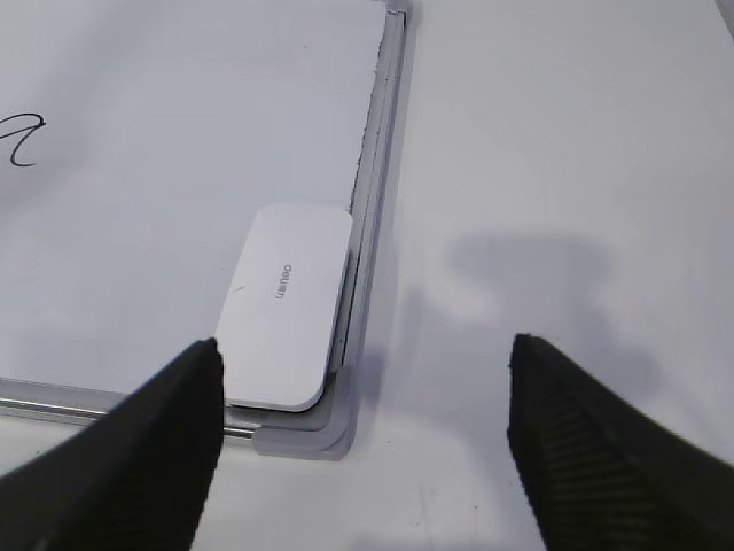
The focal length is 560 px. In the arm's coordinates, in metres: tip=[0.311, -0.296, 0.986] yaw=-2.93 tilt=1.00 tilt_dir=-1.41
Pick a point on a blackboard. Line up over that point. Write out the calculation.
Blackboard: pixel (173, 138)
Going straight down, the gripper lands at: (326, 513)
Offset right in the image ~ -0.120 m
Offset up in the image ~ 0.263 m
Image right, in the arm's axes = (cos(yaw), sin(yaw)) = (cos(-2.93), sin(-2.93)) = (-0.978, -0.210)
Image up, in the arm's axes = (-sin(yaw), cos(yaw)) = (0.210, -0.978)
Move = offset right * image right + offset up * image up = -0.120 * (-0.978, -0.210) + 0.263 * (0.210, -0.978) = (0.173, -0.232) m
Target = tip + move = (0.311, -0.296) + (0.173, -0.232) = (0.484, -0.528) m
Distance to move = sqrt(0.173**2 + (-0.232)**2) = 0.289 m
Already lined up (within 0.02 m)? 0.289 >= 0.02, so no
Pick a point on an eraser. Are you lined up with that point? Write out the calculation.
Eraser: pixel (288, 303)
Going straight down, the gripper lands at: (326, 513)
Offset right in the image ~ -0.025 m
Offset up in the image ~ 0.098 m
Image right, in the arm's axes = (cos(yaw), sin(yaw)) = (cos(-2.93), sin(-2.93)) = (-0.978, -0.210)
Image up, in the arm's axes = (-sin(yaw), cos(yaw)) = (0.210, -0.978)
Move = offset right * image right + offset up * image up = -0.025 * (-0.978, -0.210) + 0.098 * (0.210, -0.978) = (0.045, -0.091) m
Target = tip + move = (0.311, -0.296) + (0.045, -0.091) = (0.356, -0.387) m
Distance to move = sqrt(0.045**2 + (-0.091)**2) = 0.102 m
Lined up (within 0.02 m)? 0.102 >= 0.02, so no
